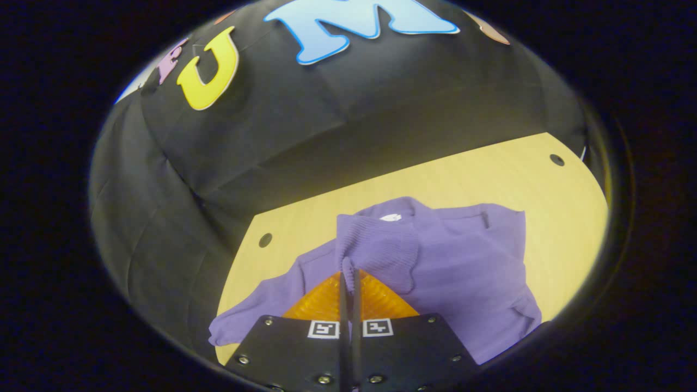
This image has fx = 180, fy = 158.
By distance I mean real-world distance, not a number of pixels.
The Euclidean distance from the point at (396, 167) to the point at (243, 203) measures 55.7 cm.
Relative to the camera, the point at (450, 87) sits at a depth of 27.6 cm.
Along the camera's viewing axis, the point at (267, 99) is 31.3 cm out.
